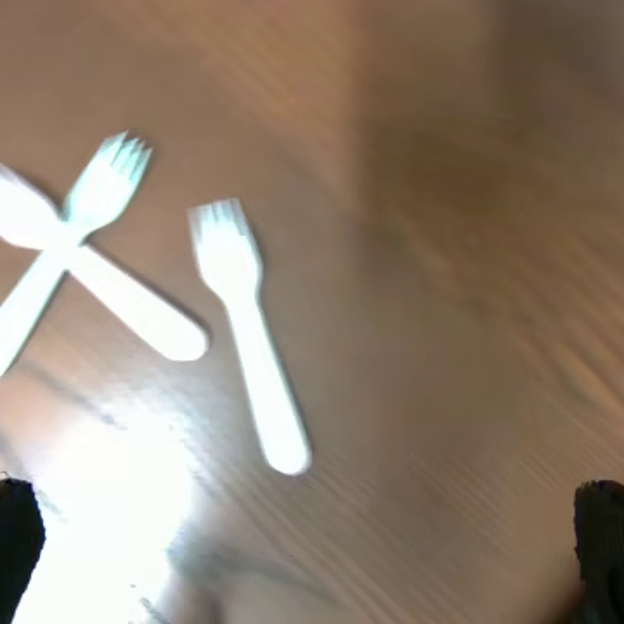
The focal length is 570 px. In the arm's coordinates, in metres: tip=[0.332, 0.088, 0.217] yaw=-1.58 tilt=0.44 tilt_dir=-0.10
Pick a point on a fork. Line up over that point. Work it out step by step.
Fork: pixel (231, 267)
Spot straight below the gripper: (280, 363)
Gap right in the image ≈ -0.028 m
Gap up in the image ≈ 0.055 m
Image right, in the arm's axes = (cos(yaw), sin(yaw)) = (cos(-1.58), sin(-1.58)) = (-0.009, -1.000)
Image up, in the arm's axes = (-sin(yaw), cos(yaw)) = (1.000, -0.009)
Move = gap right × image right + gap up × image up = -0.028 × (-0.009, -1.000) + 0.055 × (1.000, -0.009) = (0.055, 0.028) m
Goal = tip + move = (0.332, 0.088) + (0.055, 0.028) = (0.387, 0.116) m
Distance to move = √(0.055² + 0.028²) = 0.062 m
Lined up to begin with (within 0.02 m)? 0.062 ≥ 0.02, so no
